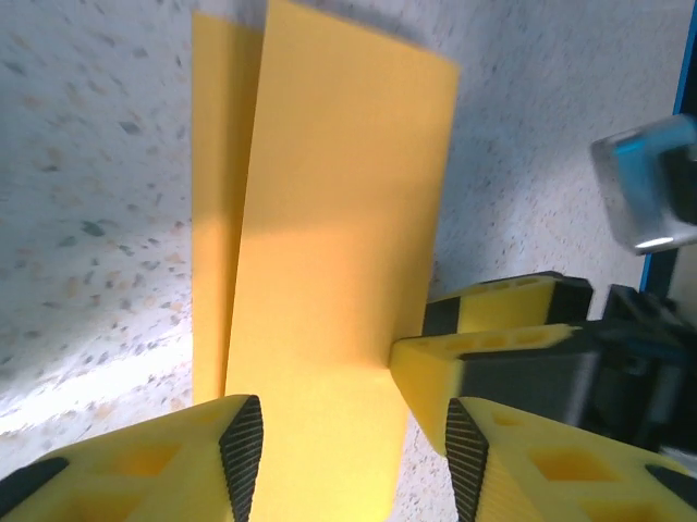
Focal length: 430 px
(1) How far does the spot at pixel column 481, row 269 lie from the point of view of this shot?
Solution: 24.1 cm
(2) Would you say the spot at pixel column 514, row 295 lies more than 44 cm from where the camera is? Yes or no?
Solution: No
(3) Can you tell how far the spot at pixel column 25, row 423 is from the camera?
Solution: 10.1 cm
(4) So how far away from us is the spot at pixel column 306, row 446 in this picture?
Solution: 15.6 cm
(5) farther from camera: the spot at pixel column 484, row 39 than the spot at pixel column 143, row 249? Yes or no?
Solution: Yes
(6) How far is the spot at pixel column 511, row 59 from where the picture was taken?
Solution: 21.6 cm
(7) Give an estimate of the distance between the spot at pixel column 484, row 39 and the spot at pixel column 25, row 423.
Solution: 22.2 cm
(8) If I drew a straight line from the spot at pixel column 511, row 59 to the spot at pixel column 481, row 269, how long would it be?
Solution: 11.2 cm
